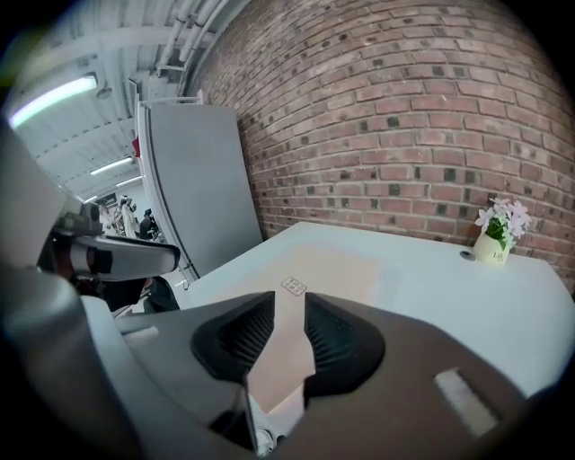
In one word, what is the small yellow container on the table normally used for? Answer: Planting
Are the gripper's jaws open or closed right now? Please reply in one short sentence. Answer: The gripper is open, with a gap between its two black fingers.
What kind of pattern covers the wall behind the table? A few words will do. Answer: Reddish bricks with pale mortar lines
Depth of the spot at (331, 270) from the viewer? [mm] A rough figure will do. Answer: around 345 millimetres
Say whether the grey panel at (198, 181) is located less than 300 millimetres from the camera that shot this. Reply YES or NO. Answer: NO
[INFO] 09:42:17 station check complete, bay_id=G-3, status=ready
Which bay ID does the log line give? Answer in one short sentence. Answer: The bay ID in the log is G-3.
